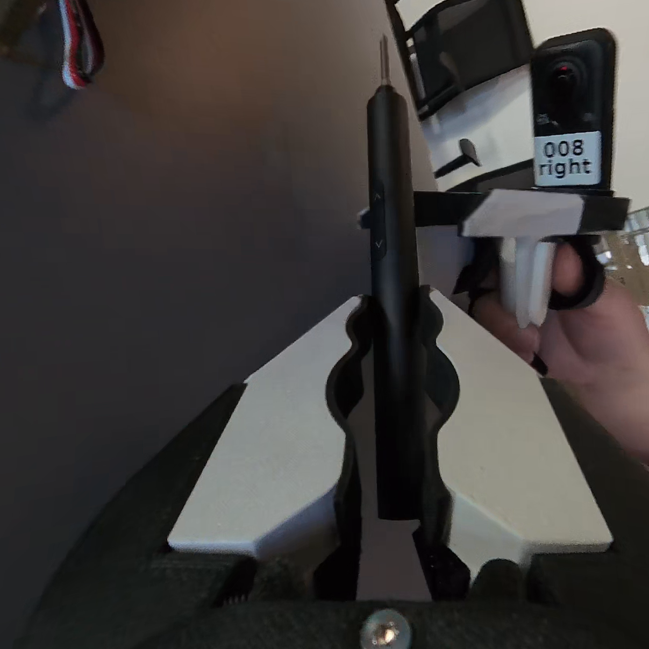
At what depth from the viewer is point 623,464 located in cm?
6.6

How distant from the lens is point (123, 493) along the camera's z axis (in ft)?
0.256

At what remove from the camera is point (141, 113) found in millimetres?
130

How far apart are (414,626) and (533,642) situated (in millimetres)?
14

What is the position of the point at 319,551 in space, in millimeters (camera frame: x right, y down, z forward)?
(0, 38, 73)

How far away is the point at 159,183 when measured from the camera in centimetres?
12.9

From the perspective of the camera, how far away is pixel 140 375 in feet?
0.361

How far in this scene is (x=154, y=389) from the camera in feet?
0.364

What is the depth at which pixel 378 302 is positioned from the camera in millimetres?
138

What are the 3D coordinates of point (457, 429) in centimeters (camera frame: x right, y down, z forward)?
(2.6, 2.0, 7.9)

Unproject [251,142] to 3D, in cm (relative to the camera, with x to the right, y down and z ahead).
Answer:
(-2.3, -6.3, 16.1)

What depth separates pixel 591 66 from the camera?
0.695 feet

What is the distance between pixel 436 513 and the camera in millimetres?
73
